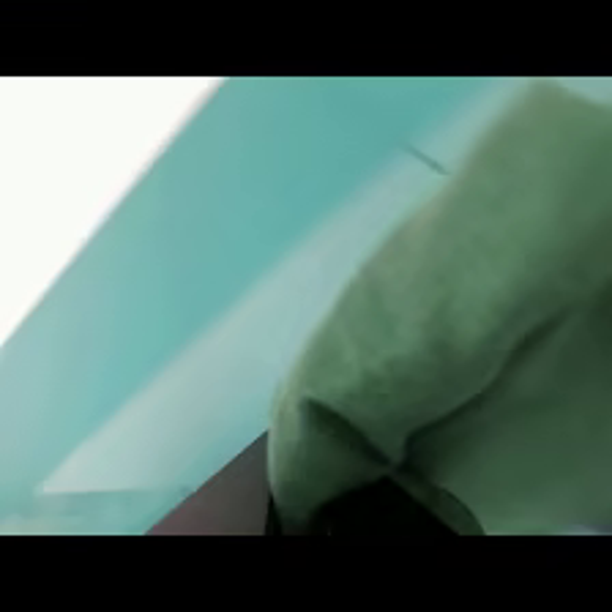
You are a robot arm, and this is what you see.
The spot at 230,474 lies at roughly 13.2 cm from the camera.
